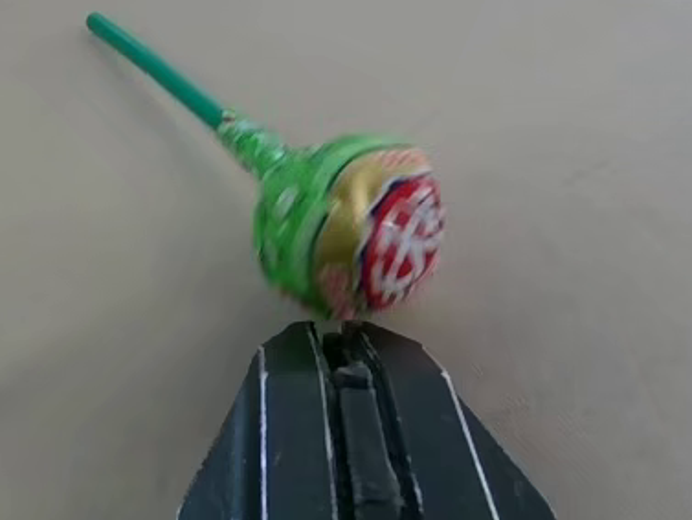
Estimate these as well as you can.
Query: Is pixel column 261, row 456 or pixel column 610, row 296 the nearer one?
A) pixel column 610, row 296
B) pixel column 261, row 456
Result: B
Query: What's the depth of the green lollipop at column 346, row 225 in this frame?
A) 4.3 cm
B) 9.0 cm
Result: B
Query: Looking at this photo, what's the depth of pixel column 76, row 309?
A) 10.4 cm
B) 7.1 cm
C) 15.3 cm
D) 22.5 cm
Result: A
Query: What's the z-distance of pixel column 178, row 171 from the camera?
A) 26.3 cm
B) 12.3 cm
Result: B
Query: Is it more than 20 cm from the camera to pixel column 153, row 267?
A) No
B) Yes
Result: A
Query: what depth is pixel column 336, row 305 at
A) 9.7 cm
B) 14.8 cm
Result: A
